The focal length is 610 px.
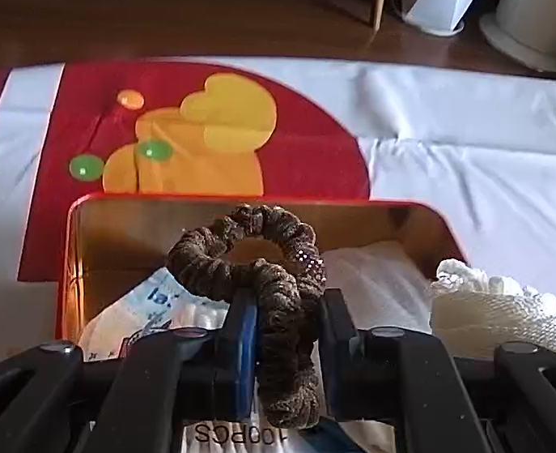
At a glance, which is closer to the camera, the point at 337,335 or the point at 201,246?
the point at 337,335

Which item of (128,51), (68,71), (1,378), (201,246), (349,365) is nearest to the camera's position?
(1,378)

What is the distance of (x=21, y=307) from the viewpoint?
0.904ft

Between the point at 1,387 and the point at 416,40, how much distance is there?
173.8 centimetres

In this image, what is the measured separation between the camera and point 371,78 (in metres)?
0.496

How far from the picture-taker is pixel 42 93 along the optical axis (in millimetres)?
389

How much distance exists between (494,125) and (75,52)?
1.067 m

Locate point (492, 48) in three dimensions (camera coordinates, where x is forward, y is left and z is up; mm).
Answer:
(1752, -673, 545)

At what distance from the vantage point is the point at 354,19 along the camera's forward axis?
5.435 ft

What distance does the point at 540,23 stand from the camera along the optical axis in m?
1.657

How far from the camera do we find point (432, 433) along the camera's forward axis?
0.075 metres

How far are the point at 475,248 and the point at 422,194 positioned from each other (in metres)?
0.053

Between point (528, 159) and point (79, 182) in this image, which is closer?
point (79, 182)

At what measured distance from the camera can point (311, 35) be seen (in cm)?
155.0

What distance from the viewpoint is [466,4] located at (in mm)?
1678

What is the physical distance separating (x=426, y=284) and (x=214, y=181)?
0.155 meters

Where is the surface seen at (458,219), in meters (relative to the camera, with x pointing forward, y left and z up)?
(0.393, -0.120, 0.003)

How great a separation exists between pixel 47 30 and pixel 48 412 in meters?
1.422

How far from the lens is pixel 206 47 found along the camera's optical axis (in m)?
1.398

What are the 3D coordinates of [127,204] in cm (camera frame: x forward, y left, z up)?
(26.5, 6.7, 0.9)

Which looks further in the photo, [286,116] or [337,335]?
[286,116]

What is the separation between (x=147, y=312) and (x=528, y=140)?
36.7cm

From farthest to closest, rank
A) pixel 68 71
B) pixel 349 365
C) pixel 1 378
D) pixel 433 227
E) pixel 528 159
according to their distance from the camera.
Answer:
pixel 528 159
pixel 68 71
pixel 433 227
pixel 349 365
pixel 1 378
